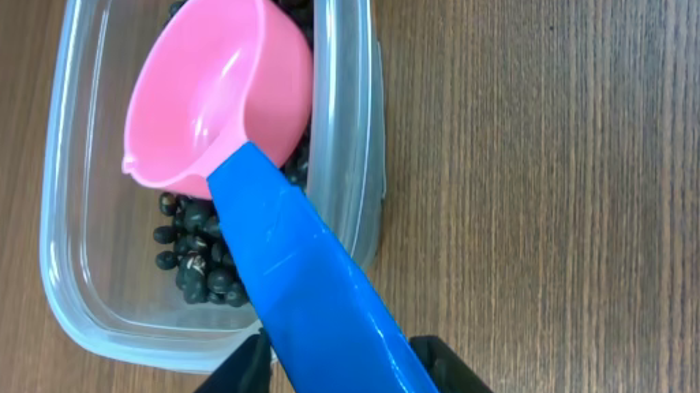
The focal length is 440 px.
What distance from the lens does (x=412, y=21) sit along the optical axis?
0.598 feet

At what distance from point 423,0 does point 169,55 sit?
0.102 m

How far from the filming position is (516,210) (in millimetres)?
154

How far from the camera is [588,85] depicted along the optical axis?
14.9 centimetres

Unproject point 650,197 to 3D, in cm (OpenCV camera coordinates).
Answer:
(9.3, 0.0, 13.7)

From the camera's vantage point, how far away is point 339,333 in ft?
0.269

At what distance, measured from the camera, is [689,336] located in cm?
12.7

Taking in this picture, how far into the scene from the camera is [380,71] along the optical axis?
18.2cm

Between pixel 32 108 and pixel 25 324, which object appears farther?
pixel 32 108

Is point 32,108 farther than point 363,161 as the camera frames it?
Yes

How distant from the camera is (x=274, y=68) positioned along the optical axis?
132mm

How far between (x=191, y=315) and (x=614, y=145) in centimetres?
15.4

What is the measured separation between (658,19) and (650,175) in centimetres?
5.1

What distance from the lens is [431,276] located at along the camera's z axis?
0.163m

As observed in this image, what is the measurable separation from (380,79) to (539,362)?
0.390ft

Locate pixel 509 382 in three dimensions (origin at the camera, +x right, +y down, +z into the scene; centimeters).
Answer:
(5.3, 6.2, 14.7)

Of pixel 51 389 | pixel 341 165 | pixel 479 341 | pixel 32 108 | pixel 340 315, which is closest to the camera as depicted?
pixel 340 315

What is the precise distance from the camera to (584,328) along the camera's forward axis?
13.9cm

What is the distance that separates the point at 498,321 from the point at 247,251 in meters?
0.095

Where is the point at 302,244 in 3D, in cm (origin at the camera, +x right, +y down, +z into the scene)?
(-1.0, 1.0, 9.2)

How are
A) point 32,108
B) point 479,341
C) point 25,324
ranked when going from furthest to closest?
point 32,108
point 25,324
point 479,341

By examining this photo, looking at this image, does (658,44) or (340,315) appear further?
(658,44)

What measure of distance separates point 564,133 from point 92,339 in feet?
0.541
